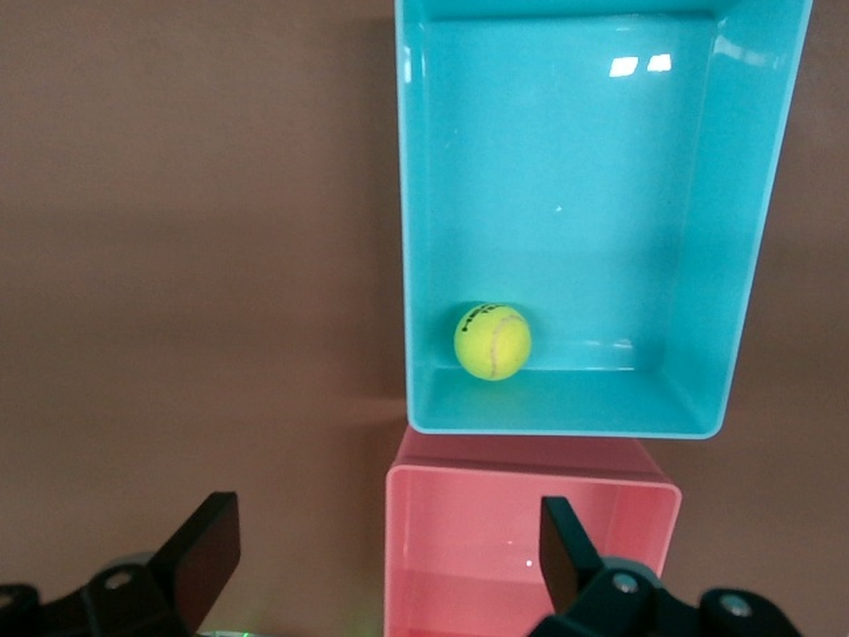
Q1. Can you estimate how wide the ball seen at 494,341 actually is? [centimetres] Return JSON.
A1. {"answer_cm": 6.5}

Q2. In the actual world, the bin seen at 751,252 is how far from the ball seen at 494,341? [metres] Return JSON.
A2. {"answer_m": 0.193}

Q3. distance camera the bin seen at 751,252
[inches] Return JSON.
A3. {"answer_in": 13.7}

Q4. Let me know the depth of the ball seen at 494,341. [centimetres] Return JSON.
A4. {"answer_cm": 42.1}

